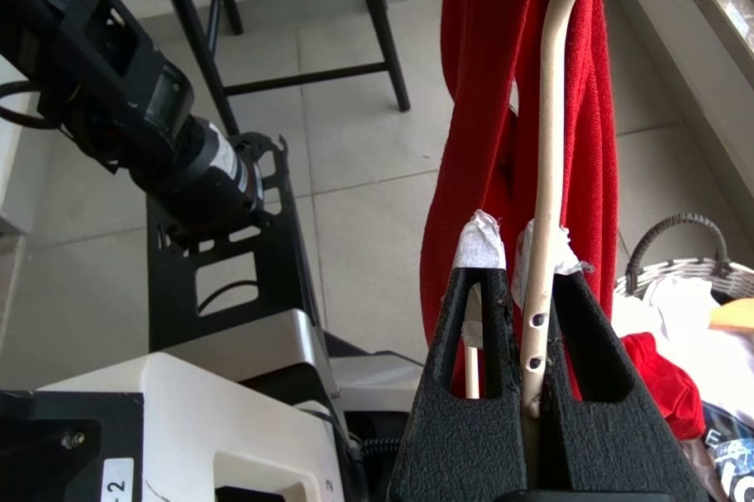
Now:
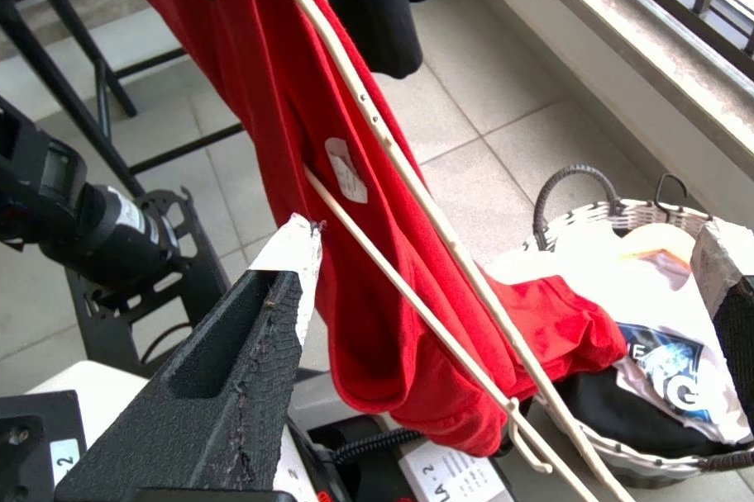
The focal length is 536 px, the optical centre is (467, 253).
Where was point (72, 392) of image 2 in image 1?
[139, 396]
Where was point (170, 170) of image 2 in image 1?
[262, 100]
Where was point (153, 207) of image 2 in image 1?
[247, 151]
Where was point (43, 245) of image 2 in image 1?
[134, 171]
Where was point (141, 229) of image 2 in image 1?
[232, 174]
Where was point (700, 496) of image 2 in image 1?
out of view
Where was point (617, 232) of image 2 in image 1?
[716, 295]
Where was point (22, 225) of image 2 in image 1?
[121, 148]
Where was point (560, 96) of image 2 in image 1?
[673, 120]
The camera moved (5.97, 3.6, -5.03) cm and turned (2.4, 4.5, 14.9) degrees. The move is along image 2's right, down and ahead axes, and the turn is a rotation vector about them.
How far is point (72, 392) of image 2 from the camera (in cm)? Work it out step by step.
In image 1: (139, 396)
Lens distortion: small
With the camera's turn undone = (139, 396) rotated by (-2.4, -4.5, -14.9) degrees = (128, 519)
Disparity in y = 519 − 392 = 127 px
Pixels from centre = 519 − 253 = 266 px
Depth = (focal length × move down − pixels from centre × move ahead) ÷ disparity = (536 × 3.6 − 266 × (-5.03)) ÷ 127 = (1929.6 − (-1337.98)) ÷ 127 = 3267.58 ÷ 127 = 25.7 cm
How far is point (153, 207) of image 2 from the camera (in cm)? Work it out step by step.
In image 1: (247, 151)
Lens distortion: small
With the camera's turn undone = (247, 151) rotated by (-2.4, -4.5, -14.9) degrees = (181, 238)
Disparity in y = 238 − 207 = 31 px
Pixels from centre = 238 − 253 = -15 px
Depth = (focal length × move down − pixels from centre × move ahead) ÷ disparity = (536 × 3.6 − (-15) × (-5.03)) ÷ 31 = (1929.6 − 75.45) ÷ 31 = 1854.15 ÷ 31 = 59.8 cm
